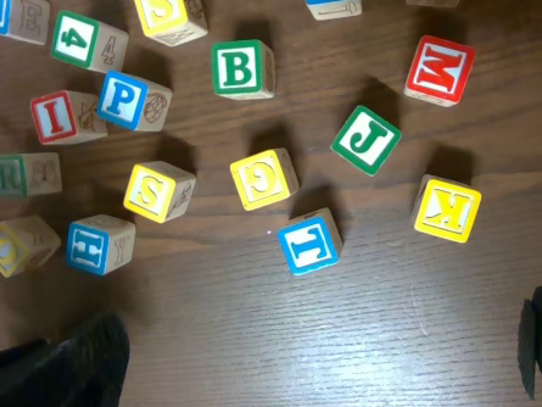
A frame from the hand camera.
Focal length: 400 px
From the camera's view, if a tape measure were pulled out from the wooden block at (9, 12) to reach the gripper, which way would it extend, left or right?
right
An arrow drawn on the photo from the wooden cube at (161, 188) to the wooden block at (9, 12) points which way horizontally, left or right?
left
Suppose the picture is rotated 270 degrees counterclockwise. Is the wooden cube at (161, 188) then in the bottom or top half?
top
